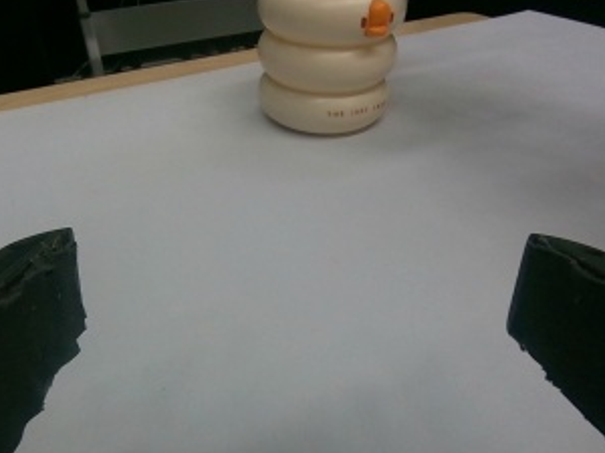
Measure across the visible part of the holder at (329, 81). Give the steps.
True span ≈ 9.5 cm
Opposite edges: (261, 62), (394, 62)
Apparent span = 394 - 261 = 133 px
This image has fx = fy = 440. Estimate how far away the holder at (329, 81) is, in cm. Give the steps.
Distance from the camera = focal length * true span / apparent span = 440 * 9.5 / 133 = 31.4 cm
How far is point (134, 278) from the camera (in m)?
0.221
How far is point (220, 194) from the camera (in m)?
0.275
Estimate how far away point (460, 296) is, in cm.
20.9
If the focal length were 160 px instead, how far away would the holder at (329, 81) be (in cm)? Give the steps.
Distance from the camera = focal length * true span / apparent span = 160 * 9.5 / 133 = 11.4 cm
